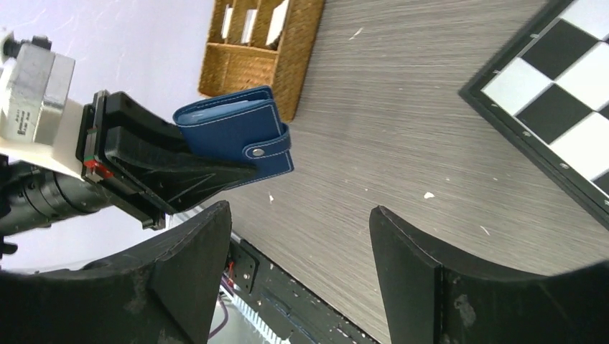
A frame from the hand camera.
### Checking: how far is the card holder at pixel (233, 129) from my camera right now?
0.235 m

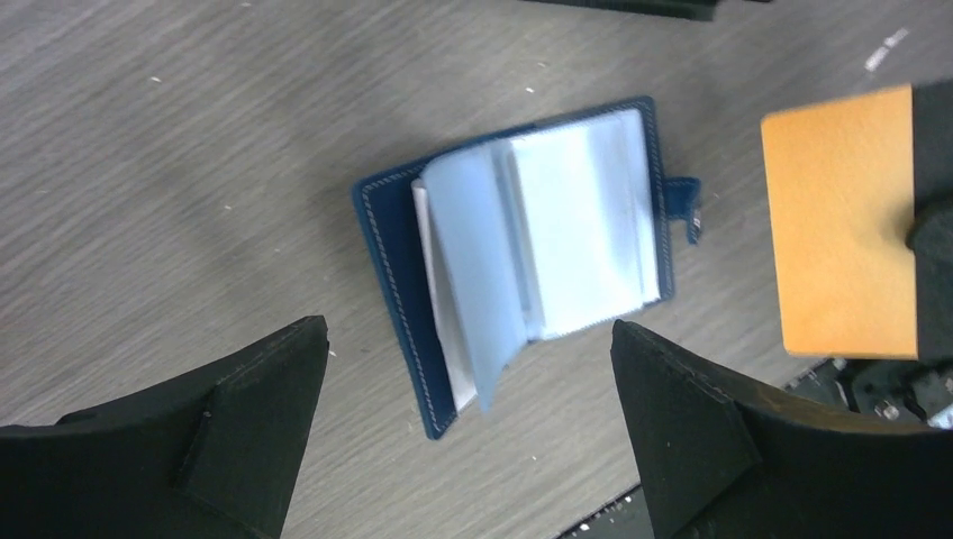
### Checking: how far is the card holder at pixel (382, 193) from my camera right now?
0.159 m

